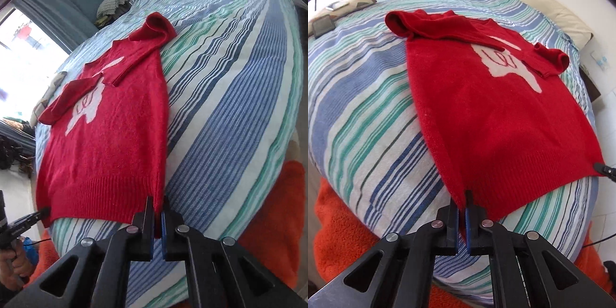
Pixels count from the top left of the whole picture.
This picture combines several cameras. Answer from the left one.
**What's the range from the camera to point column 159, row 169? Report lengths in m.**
Its depth is about 0.12 m.

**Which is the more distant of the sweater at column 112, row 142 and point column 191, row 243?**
The sweater at column 112, row 142, by depth.

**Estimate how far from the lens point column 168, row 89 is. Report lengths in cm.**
Around 16 cm.

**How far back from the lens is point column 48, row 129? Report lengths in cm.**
About 39 cm.

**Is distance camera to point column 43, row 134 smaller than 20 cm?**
no

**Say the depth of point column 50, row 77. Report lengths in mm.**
707 mm, roughly.

